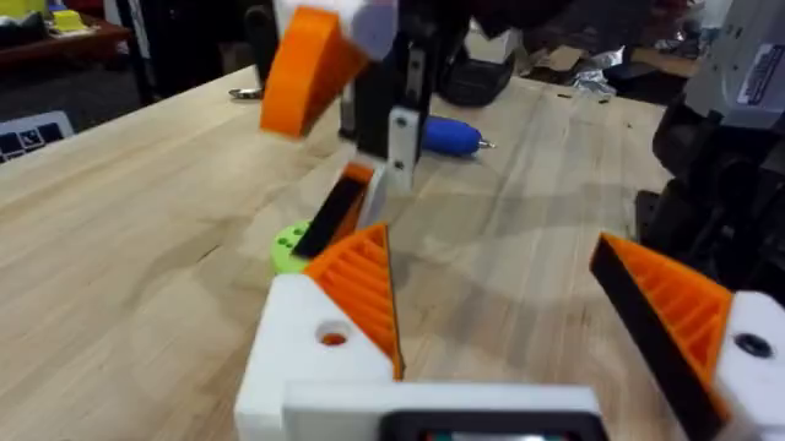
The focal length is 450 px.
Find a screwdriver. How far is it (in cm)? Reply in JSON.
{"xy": [454, 139], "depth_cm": 59.3}
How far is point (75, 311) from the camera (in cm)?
35.5
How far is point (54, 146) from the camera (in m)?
0.563
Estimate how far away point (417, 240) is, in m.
0.460
